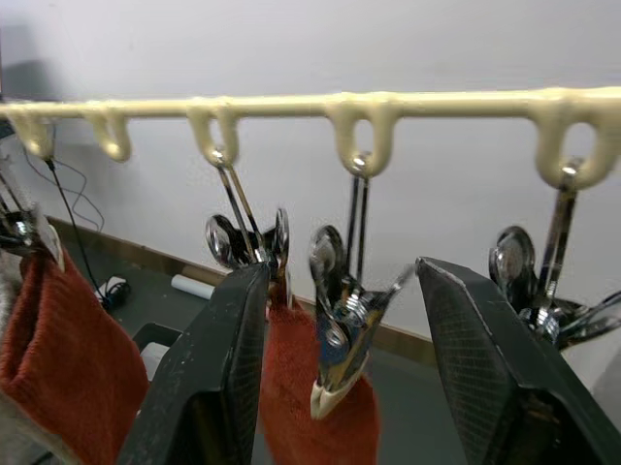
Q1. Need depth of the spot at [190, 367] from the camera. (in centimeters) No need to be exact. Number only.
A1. 6

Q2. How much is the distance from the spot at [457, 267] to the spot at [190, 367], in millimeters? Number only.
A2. 64

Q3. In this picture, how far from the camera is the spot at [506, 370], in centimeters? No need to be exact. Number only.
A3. 6

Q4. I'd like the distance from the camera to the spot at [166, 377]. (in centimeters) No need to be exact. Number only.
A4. 6

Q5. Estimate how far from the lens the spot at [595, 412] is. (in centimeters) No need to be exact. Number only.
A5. 6

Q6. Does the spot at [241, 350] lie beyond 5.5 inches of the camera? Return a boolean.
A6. false

